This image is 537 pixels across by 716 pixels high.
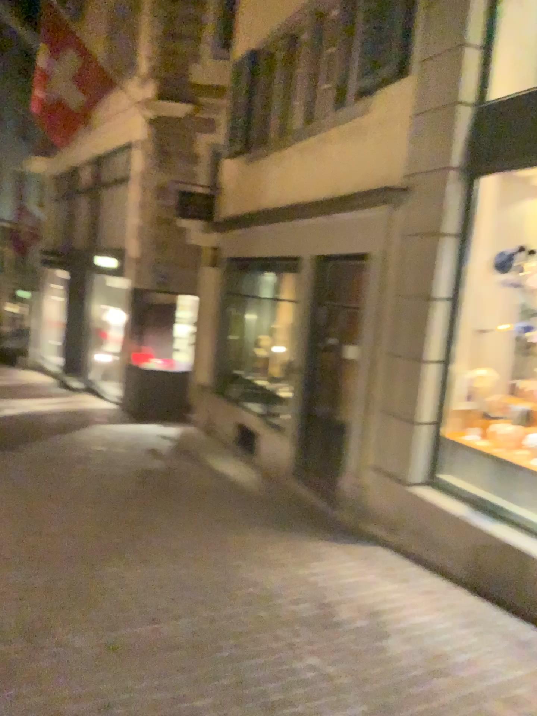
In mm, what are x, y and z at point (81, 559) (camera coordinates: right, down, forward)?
(-1275, 1432, 4129)

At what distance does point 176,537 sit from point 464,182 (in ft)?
11.2

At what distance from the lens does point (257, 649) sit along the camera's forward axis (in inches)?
122

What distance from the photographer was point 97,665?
2.87 metres

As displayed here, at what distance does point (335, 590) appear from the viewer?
382 cm

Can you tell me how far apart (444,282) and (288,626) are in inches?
102

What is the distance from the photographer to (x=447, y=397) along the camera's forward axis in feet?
15.0

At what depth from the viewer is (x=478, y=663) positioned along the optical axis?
306cm

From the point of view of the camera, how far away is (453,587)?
3980mm

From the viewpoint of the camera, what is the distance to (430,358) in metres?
4.55

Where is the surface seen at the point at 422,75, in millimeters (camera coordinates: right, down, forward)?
(1182, -2096, 4605)

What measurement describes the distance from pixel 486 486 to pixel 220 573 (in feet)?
6.46

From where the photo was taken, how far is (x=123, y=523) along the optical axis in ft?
15.9

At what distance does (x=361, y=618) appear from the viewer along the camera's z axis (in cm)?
347

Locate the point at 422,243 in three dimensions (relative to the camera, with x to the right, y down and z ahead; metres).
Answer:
(1.18, -0.82, 4.61)

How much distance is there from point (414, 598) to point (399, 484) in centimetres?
107

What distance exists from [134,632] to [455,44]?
441 centimetres

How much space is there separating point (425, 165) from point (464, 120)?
0.41 m
